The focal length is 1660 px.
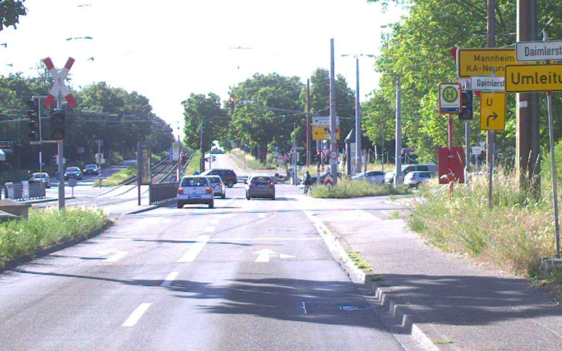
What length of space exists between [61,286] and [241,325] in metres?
6.06

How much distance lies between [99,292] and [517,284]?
533 cm

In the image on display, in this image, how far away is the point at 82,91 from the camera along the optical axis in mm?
41510

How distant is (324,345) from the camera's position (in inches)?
591

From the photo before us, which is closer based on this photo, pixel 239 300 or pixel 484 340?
pixel 484 340

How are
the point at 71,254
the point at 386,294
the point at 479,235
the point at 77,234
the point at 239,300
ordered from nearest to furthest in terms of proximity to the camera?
the point at 239,300 → the point at 386,294 → the point at 479,235 → the point at 71,254 → the point at 77,234

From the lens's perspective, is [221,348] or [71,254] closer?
[221,348]

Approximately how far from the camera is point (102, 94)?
41.7m

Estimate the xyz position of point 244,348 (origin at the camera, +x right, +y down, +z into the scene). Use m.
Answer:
(-0.32, 1.52, 14.66)

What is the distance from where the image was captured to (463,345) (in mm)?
13974

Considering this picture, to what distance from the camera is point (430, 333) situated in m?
15.6

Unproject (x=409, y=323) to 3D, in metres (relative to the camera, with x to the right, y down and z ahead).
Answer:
(1.34, 1.53, 17.32)

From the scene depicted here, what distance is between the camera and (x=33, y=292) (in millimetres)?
21438

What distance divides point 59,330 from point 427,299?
4536 mm

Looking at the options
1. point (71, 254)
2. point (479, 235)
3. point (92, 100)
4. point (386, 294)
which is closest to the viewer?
point (386, 294)

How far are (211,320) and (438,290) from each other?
371 cm

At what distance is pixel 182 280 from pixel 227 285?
1.09 m

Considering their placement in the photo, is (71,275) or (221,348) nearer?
(221,348)

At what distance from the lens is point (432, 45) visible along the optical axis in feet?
258

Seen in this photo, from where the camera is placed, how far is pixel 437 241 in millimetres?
29150

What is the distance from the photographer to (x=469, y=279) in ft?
70.4

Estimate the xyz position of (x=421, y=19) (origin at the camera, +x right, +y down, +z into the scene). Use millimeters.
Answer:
(6635, -7318, 78623)

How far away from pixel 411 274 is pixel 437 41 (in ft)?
182
